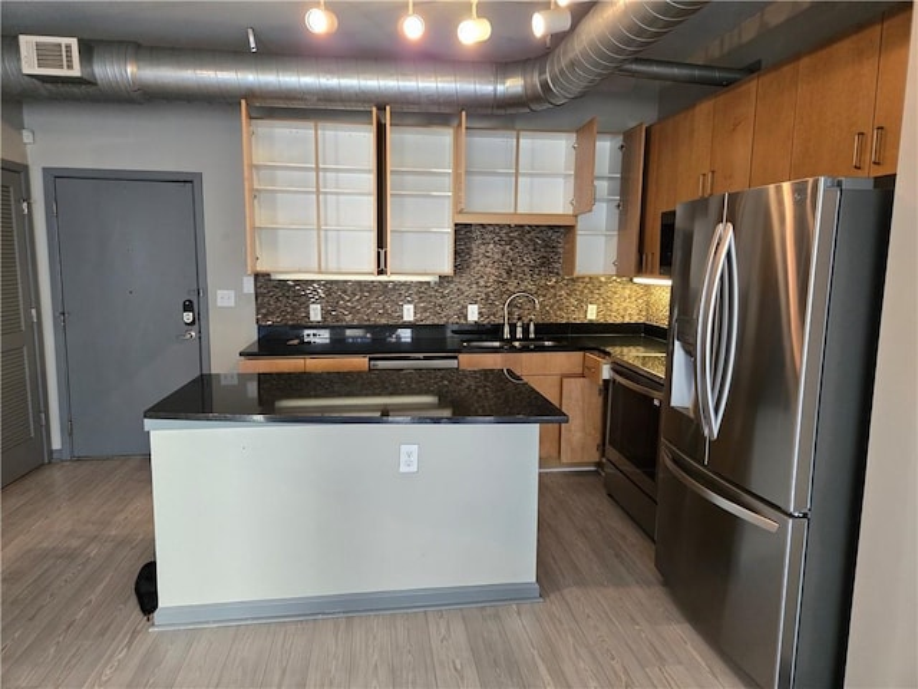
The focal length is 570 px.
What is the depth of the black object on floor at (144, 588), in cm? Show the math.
Endpoints: (146, 562), (148, 618)
Physical span ≈ 24.1 cm
Span in pixels = √((148 − 146)² + (618 − 562)²) = 56 px
Depth = focal length × physical span / span in pixels = 570 × 24.1 / 56 = 245.3 cm
